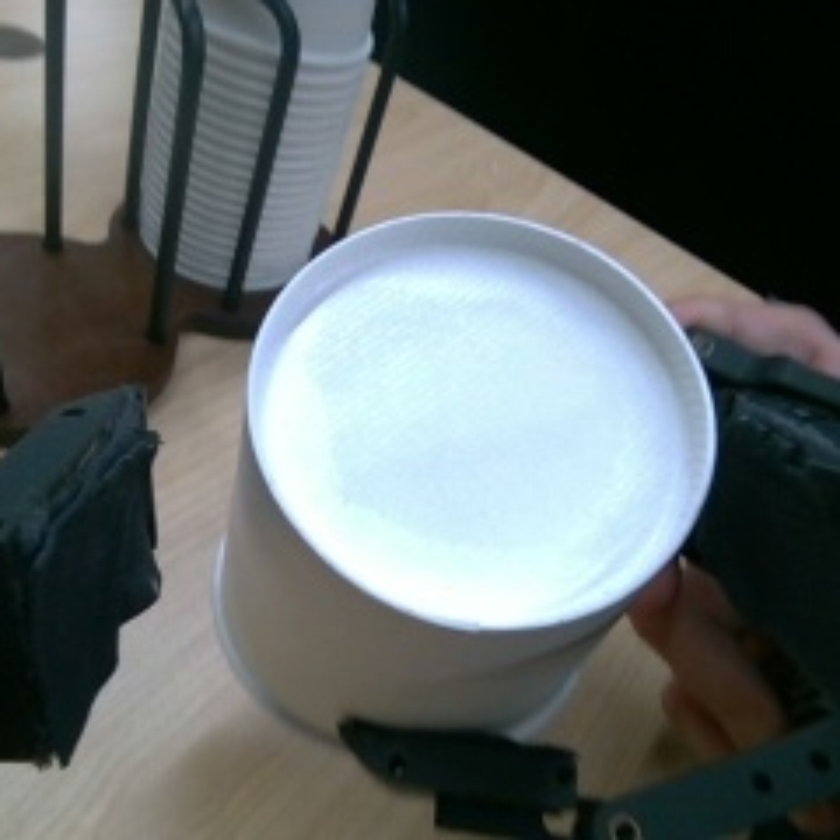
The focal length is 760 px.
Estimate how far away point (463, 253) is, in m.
0.103
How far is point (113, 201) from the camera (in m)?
0.361
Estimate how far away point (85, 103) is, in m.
0.419
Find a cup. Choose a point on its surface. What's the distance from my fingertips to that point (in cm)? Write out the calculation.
Where the fingertips would meet: at (418, 470), depth ≈ 11.4 cm
Cup: at (477, 456), depth ≈ 9.3 cm
Ahead = object depth − fingertip depth = 9.3 − 11.4 = -2.1 cm
Right of the fingertips ≈ 0.6 cm
Down from the fingertips ≈ -0.3 cm
Total distance = √(ahead² + right² + down²) = √((-2.1)² + 0.6² + (-0.3)²) = 2.2 cm
